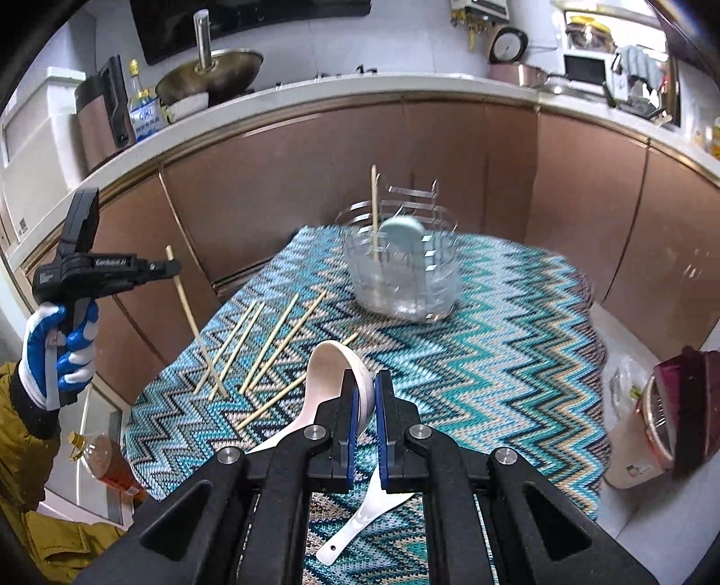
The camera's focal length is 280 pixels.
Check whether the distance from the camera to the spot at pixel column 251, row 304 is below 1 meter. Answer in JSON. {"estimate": true}
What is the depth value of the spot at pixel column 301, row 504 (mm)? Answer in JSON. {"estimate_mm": 48}
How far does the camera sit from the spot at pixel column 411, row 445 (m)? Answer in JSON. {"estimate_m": 0.073}
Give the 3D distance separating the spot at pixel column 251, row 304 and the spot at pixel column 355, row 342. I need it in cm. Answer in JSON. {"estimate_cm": 20.5}
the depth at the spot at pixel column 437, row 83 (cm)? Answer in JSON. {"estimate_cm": 51.9}
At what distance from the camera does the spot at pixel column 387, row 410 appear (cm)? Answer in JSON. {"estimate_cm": 8.8}
